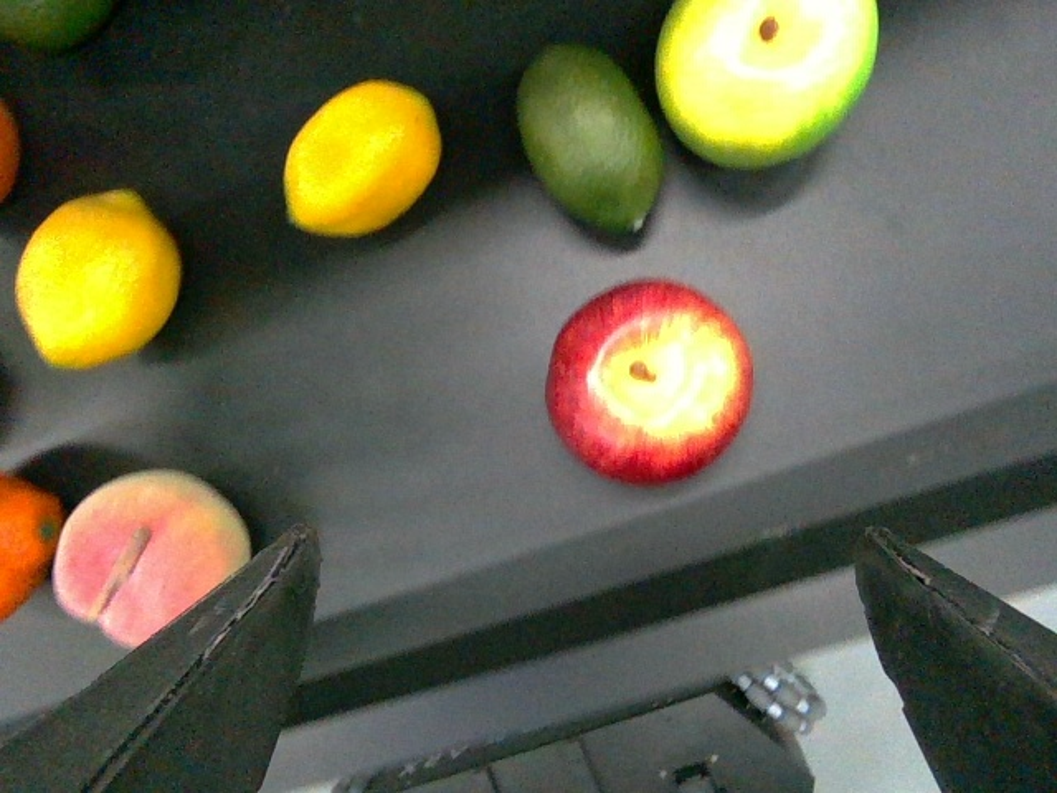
Could you tell me whether the avocado near 590,136 would fit into a gap 5 inches wide?
=> Yes.
which is nearer, the red apple near 649,380 or the dark shelf near 413,432
=> red apple
Would you say the orange near 20,529 or the avocado near 590,136 is farther from the camera?
=> orange
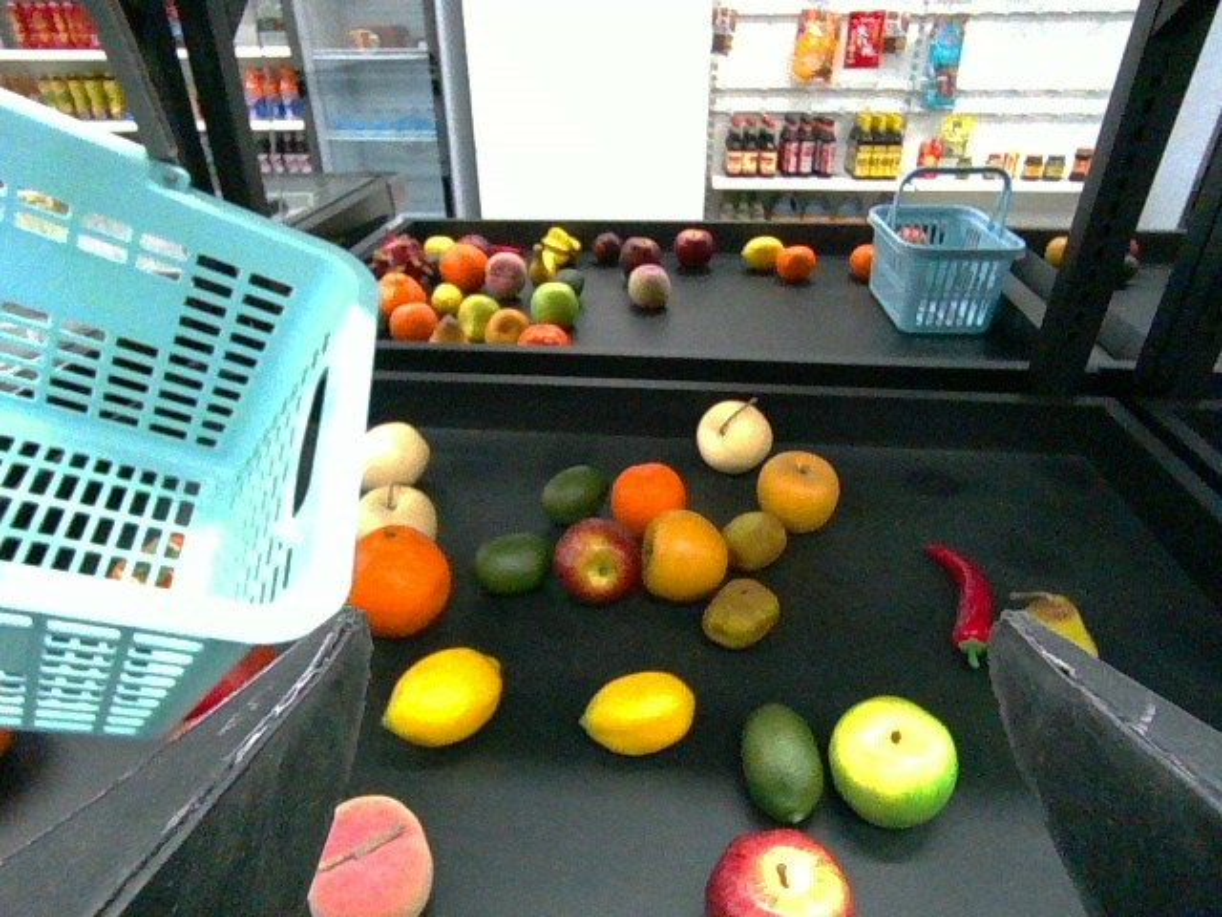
Could you tell me whether the lemon near 640,713 would fit into a gap 5.4 inches wide?
=> Yes.
